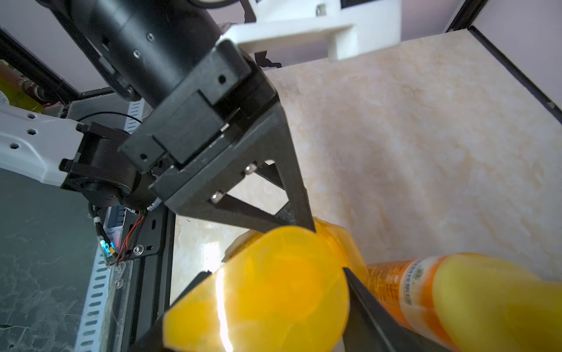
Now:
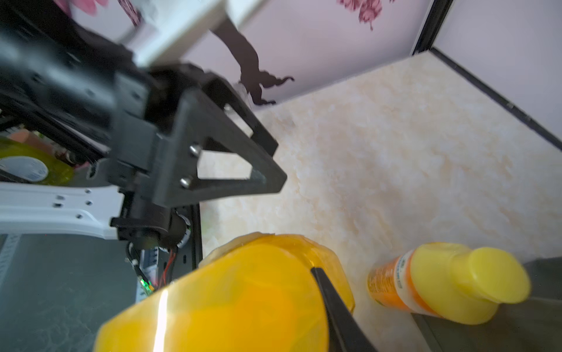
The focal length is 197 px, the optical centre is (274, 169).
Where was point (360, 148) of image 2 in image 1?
[370, 128]
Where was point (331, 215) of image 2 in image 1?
[326, 199]
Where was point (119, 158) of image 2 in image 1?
moved
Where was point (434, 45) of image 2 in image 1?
[473, 24]
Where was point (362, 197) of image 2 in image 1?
[365, 184]
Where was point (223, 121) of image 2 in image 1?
moved
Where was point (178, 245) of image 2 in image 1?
[148, 208]
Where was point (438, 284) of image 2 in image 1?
[480, 318]
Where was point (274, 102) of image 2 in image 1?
[279, 65]
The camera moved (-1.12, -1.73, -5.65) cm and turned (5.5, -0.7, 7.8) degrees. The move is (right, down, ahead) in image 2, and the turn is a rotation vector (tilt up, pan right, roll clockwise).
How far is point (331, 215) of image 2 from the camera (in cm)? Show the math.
Same point in image 1: (326, 199)
Lens distortion: small
With the camera's turn undone = (326, 199) rotated by (-5.5, 0.7, -7.8) degrees = (335, 211)
Parallax in x = 335 - 331 = 4 px, too small to triangulate
Depth ~ 38.2 cm
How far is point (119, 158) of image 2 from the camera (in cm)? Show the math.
Same point in image 1: it moved, so can't triangulate
Depth ~ 10.7 cm
